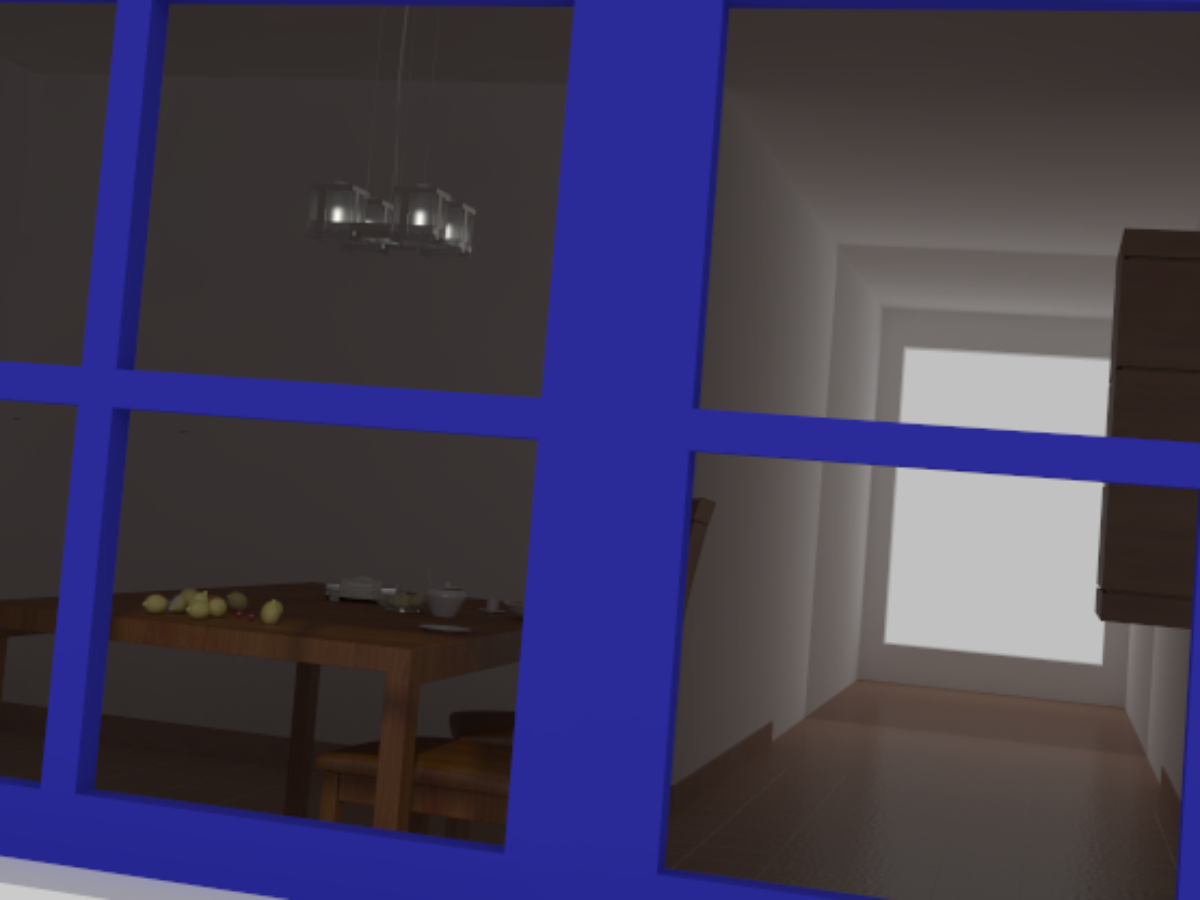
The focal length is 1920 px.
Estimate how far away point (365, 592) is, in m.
4.710
